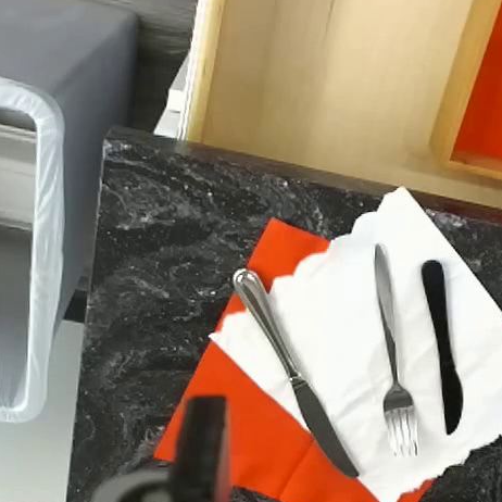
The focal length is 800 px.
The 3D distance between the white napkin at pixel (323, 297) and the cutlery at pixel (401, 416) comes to 13.6 cm.
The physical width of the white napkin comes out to 16.6 cm.
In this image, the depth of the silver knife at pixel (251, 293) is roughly 62.8 cm.
